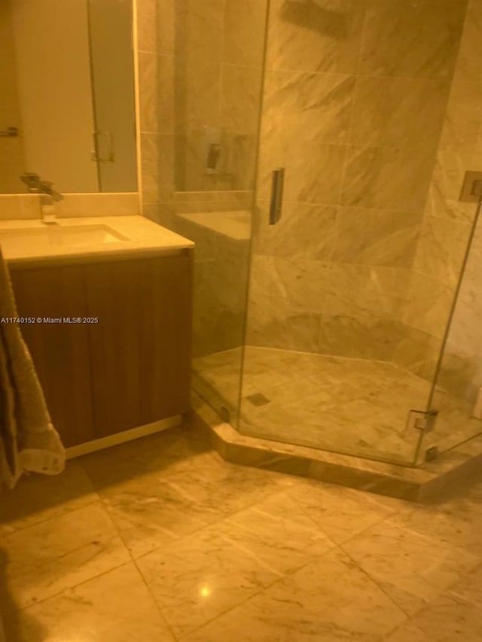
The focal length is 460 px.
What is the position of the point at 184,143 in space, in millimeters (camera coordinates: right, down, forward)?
(-261, -816, 2109)

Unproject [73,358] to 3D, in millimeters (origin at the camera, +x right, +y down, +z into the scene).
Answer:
(-590, 133, 1618)

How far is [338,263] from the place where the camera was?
2.49m

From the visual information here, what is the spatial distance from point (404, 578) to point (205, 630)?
626mm

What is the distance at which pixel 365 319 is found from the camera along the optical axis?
257 cm

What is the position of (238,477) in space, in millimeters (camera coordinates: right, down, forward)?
(-10, 607, 1779)

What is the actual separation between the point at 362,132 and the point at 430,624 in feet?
6.60

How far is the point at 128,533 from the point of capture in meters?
1.51

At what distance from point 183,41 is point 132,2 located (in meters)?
0.24

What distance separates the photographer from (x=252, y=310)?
8.52 feet

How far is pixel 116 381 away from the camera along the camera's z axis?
5.74 feet

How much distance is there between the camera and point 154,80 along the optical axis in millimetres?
1923

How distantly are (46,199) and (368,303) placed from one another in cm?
169

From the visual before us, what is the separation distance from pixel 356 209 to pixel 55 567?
202 cm

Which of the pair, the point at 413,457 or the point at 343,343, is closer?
the point at 413,457

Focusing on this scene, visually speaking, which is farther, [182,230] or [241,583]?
[182,230]

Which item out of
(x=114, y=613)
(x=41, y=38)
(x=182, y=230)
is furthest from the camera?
(x=182, y=230)

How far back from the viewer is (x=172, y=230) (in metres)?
2.13

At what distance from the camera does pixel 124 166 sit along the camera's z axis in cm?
200

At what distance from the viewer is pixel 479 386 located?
2.20 meters

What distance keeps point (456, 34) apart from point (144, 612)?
8.33 feet

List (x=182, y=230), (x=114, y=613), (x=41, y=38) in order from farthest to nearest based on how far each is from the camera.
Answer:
(x=182, y=230) → (x=41, y=38) → (x=114, y=613)
